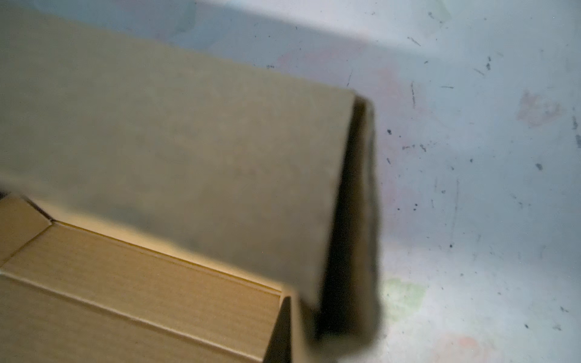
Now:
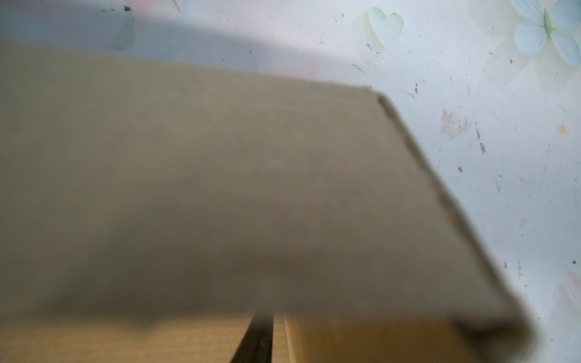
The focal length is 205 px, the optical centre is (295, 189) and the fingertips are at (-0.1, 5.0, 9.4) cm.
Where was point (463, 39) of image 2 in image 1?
out of view
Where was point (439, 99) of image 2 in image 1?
[521, 77]
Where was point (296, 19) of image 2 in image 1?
out of view
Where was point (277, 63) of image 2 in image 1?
[322, 38]
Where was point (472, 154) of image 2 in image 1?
[561, 149]
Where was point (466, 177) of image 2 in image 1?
[546, 177]
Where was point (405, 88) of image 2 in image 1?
[473, 64]
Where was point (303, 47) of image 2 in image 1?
[351, 20]
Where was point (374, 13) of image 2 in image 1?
out of view
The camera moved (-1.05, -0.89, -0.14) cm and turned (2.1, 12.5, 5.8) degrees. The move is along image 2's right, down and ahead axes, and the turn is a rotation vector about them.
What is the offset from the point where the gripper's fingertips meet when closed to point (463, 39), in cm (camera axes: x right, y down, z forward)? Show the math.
In image 1: out of view, so can't triangulate
Depth ≈ 19.4 cm
Right of the camera ≈ 15.9 cm
Down from the camera ≈ -13.4 cm
Offset = (right, down, depth) − fingertips = (15.9, -13.4, 19.4) − (-0.1, 5.0, 9.4) = (16.0, -18.4, 10.0) cm
Is that point where the fingertips would close? no
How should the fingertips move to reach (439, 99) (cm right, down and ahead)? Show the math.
In image 1: (521, 77)
Lens distortion: small
Corrected for the turn = (521, 77) rotated by (-2.1, -12.5, -5.8) degrees = (428, 89)
Shift in x = 428 − 439 = -11 px
Pixels from centre = 428 − 295 = 133 px
Depth = (focal length × move right − pixels from centre × move ahead) / shift = (205 × (-1.05) − 133 × (-0.14)) / (-11) = (-215.25 − (-18.62)) / (-11) = -196.63 / (-11) = 17.9 cm
Right of the camera ≈ 12.6 cm
Down from the camera ≈ -7.4 cm
Offset = (right, down, depth) − fingertips = (12.6, -7.4, 17.9) − (-0.1, 5.0, 9.4) = (12.7, -12.4, 8.5) cm
Is that point where the fingertips would close? no
